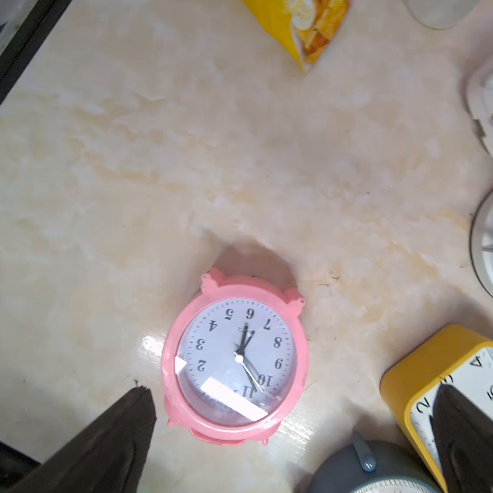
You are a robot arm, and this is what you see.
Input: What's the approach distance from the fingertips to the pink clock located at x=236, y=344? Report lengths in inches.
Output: 3.8
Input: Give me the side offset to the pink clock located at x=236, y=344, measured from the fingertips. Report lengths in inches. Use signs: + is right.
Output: -1.5
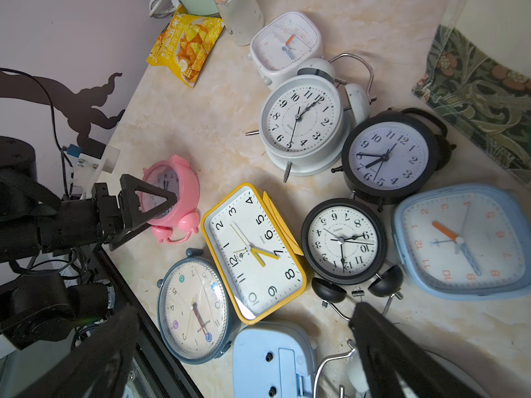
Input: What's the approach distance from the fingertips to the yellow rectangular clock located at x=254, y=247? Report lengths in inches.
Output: 6.6
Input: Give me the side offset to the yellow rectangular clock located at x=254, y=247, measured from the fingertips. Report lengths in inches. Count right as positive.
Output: 0.4
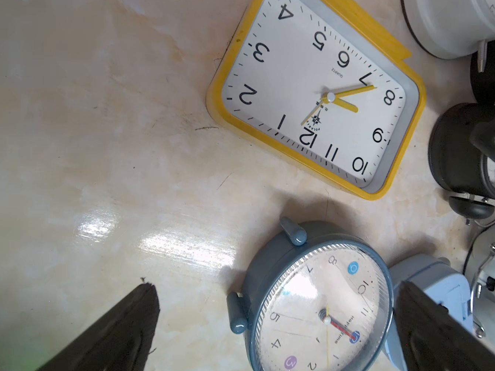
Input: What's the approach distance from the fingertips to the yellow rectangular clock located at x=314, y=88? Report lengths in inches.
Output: 5.2
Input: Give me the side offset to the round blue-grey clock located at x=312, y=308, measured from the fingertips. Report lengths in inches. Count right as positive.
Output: 1.2
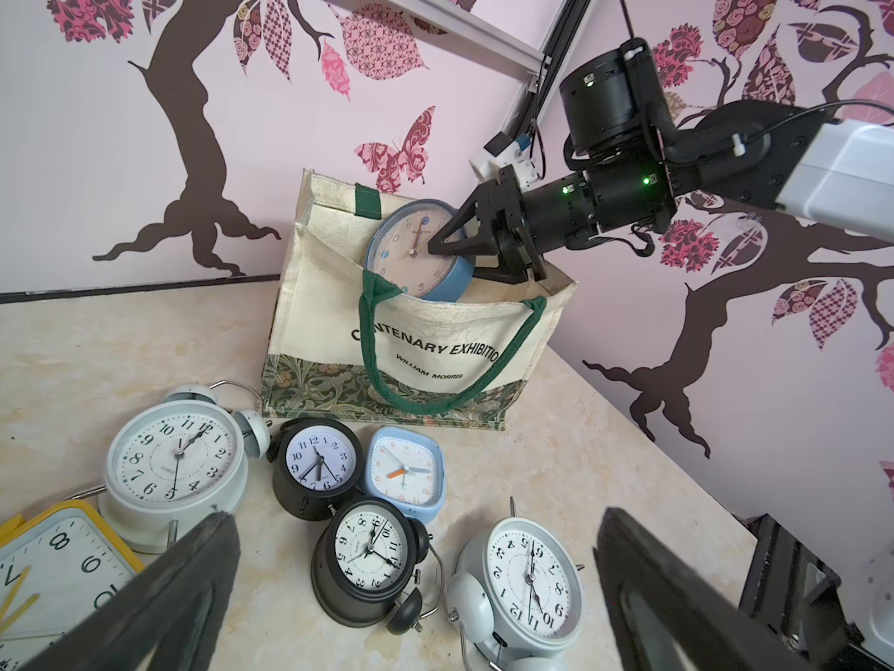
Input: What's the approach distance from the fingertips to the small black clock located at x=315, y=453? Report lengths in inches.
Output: 8.9
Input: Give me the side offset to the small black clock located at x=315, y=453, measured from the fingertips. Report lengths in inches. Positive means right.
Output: -3.9
